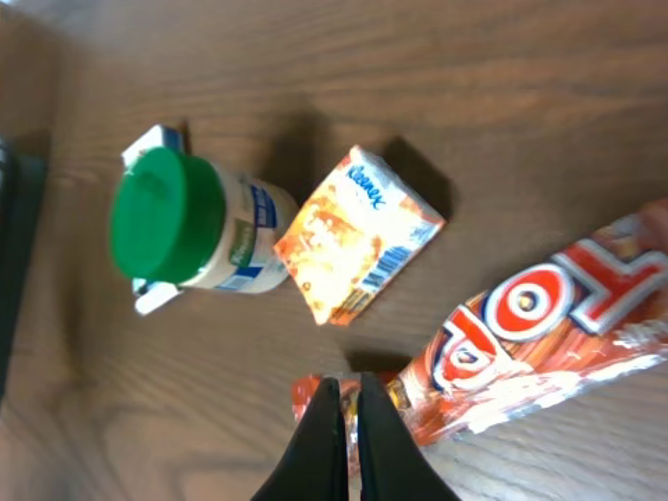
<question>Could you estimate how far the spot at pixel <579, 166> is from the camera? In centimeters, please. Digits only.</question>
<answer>17.7</answer>
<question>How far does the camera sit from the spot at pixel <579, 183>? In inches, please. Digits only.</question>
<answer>6.9</answer>
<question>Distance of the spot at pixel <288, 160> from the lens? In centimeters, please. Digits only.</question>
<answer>27.9</answer>
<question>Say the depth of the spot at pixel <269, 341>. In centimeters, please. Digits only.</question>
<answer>26.8</answer>
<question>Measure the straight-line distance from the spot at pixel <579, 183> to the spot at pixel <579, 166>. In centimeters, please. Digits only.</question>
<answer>0.7</answer>
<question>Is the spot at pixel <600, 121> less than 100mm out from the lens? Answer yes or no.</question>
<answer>no</answer>
